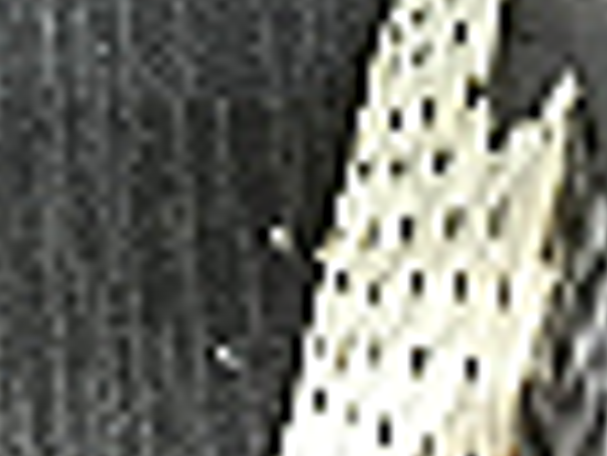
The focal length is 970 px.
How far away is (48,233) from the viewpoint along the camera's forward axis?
298mm

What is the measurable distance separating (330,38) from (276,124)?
0.035 metres

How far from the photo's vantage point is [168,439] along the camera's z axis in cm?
29.8

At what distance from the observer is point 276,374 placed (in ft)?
1.002

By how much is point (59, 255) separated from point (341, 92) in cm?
10.0

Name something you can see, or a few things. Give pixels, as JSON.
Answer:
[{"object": "basket", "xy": [438, 352]}]

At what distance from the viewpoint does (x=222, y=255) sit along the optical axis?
0.306 meters

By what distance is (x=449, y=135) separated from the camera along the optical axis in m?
0.223

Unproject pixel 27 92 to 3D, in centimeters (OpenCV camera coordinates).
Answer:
(-8.1, -4.1, 30.1)

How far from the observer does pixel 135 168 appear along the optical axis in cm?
30.4

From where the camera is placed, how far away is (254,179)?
311 millimetres

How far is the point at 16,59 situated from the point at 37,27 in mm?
12

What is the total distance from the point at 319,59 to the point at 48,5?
8.4cm

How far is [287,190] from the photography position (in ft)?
1.024

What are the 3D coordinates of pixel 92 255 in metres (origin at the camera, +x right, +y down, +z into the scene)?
(-0.061, 0.007, 0.299)
